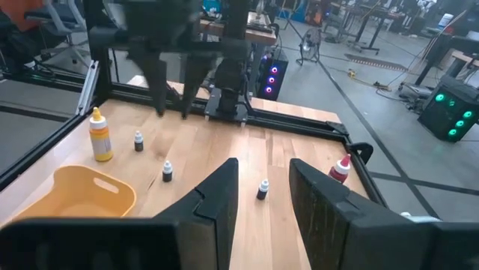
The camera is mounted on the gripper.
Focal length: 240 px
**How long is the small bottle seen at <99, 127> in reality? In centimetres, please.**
11.2cm.

